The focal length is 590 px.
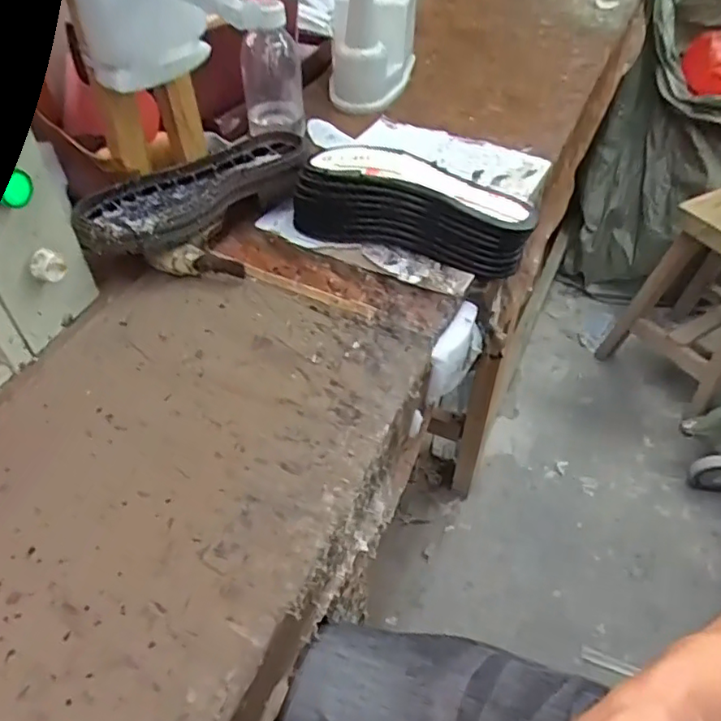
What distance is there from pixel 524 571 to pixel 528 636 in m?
0.114

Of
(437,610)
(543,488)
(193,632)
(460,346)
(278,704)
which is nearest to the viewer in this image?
(193,632)

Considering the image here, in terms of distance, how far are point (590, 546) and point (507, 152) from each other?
0.764 meters

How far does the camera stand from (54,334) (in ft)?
1.702

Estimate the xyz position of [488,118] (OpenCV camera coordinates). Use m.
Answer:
(0.177, -0.335, 0.812)

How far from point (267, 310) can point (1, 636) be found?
0.312 metres

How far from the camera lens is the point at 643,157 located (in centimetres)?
141.0

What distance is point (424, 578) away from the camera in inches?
41.94

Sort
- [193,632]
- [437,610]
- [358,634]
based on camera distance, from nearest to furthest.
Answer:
[193,632], [358,634], [437,610]

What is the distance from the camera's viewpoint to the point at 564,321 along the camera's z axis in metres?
1.504

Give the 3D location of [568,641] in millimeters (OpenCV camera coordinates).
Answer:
(350, 471, 985)

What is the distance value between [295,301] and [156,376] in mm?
143

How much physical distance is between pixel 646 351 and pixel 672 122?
50.4 centimetres

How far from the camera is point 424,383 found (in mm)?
513

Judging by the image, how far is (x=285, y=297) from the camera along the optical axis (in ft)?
1.819

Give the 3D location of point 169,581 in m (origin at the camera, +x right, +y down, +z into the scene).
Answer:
(-0.121, 0.140, 0.371)

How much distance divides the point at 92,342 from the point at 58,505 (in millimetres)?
158

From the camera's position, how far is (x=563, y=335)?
147.8 centimetres

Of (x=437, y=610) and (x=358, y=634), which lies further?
(x=437, y=610)

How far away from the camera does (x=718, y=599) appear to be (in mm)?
1046

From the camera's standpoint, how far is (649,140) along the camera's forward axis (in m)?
1.353

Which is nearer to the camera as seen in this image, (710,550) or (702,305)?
(710,550)

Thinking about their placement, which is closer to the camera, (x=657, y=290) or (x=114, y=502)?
(x=114, y=502)
